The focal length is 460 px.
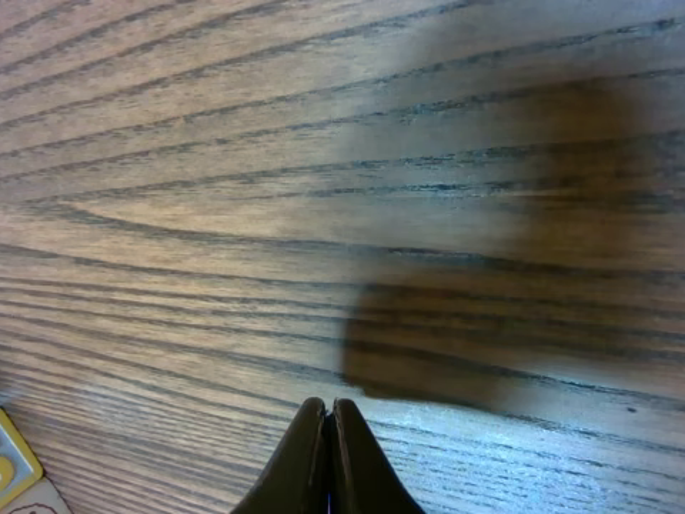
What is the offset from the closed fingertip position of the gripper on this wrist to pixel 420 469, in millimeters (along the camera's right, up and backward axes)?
(21, -14, -10)

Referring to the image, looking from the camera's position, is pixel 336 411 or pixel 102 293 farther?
pixel 102 293

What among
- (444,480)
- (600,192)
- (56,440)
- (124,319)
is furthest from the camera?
(56,440)

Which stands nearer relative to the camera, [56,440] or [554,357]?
[554,357]

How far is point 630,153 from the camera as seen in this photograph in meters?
0.074

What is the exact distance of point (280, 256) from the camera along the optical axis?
102 mm

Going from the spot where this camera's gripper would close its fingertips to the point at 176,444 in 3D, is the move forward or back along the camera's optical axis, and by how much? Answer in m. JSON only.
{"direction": "forward", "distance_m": 0.038}

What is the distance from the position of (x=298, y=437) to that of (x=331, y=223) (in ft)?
0.137

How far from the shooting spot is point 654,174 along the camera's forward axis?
0.241 feet

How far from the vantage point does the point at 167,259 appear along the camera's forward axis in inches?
4.45

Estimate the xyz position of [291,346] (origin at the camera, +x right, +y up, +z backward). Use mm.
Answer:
(-12, -21, -108)

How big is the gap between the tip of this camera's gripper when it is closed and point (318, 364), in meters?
0.015

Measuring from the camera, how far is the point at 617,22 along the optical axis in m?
0.069

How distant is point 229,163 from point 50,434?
12.4cm

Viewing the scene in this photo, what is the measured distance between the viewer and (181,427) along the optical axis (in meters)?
0.129

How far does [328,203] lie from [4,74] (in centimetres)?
9.3

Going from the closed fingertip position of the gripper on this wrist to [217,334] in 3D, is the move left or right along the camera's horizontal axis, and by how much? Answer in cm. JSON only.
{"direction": "left", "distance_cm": 2.8}

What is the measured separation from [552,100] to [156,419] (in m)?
0.127

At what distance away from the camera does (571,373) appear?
8.7 centimetres

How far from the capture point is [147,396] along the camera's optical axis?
131 mm

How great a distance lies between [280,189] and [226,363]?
48 mm

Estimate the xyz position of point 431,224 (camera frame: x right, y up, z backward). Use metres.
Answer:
(0.017, 0.006, -0.088)

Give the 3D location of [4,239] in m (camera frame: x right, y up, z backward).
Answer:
(-0.100, 0.005, -0.133)

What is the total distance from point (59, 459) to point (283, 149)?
0.142m

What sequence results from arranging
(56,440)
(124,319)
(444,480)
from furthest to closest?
(56,440) > (124,319) > (444,480)

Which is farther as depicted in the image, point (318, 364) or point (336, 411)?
point (318, 364)

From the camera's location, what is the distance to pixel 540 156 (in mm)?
78
